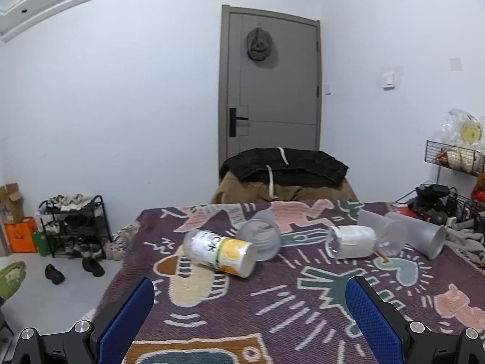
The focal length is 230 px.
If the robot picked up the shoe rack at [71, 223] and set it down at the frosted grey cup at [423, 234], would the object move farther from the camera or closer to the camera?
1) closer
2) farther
1) closer
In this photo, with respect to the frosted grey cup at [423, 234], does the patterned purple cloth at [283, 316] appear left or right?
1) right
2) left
2) left
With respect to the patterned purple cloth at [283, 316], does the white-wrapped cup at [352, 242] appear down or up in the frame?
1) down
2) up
2) up
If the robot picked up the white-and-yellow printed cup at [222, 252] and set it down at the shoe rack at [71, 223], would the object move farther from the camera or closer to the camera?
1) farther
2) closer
1) farther
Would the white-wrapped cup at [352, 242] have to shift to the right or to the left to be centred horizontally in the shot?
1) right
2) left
2) left
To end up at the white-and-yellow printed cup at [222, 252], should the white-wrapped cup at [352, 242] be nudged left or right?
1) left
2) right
1) left
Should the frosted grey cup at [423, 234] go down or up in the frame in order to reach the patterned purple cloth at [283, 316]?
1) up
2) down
2) down
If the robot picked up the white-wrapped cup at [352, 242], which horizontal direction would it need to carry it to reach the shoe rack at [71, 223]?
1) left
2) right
1) left
